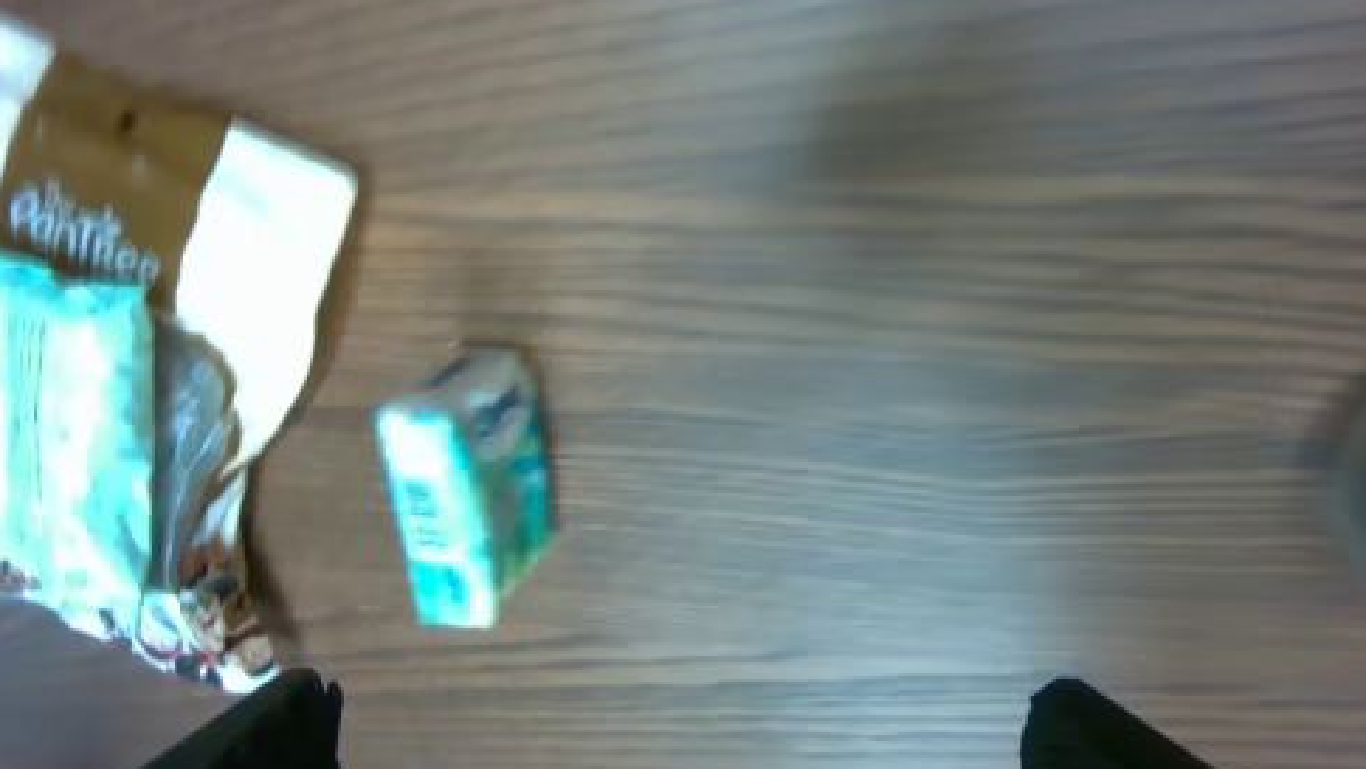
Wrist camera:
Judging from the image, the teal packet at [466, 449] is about 78 mm long.
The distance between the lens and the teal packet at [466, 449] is 259 mm.
